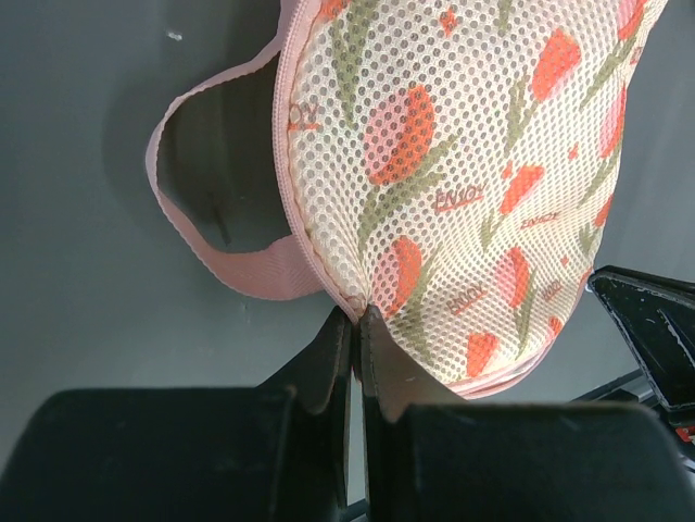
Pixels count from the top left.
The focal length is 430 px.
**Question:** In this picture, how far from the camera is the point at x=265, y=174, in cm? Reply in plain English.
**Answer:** In camera coordinates, the point at x=265, y=174 has a depth of 15.2 cm.

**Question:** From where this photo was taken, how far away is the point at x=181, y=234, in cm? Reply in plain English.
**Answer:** Along the camera's viewing axis, the point at x=181, y=234 is 13.6 cm out.

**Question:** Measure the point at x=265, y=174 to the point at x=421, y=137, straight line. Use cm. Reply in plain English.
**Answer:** Going straight from the point at x=265, y=174 to the point at x=421, y=137 covers 5.7 cm.

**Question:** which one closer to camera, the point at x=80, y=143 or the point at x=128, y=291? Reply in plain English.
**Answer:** Looking at the point at x=80, y=143 and the point at x=128, y=291, what sits nearer the lens is the point at x=80, y=143.

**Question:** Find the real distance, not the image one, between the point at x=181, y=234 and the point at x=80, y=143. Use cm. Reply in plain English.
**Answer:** The 3D distance between the point at x=181, y=234 and the point at x=80, y=143 comes to 3.7 cm.

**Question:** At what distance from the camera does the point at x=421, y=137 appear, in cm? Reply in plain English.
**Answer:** Seen from the camera, the point at x=421, y=137 lies at a depth of 13.0 cm.

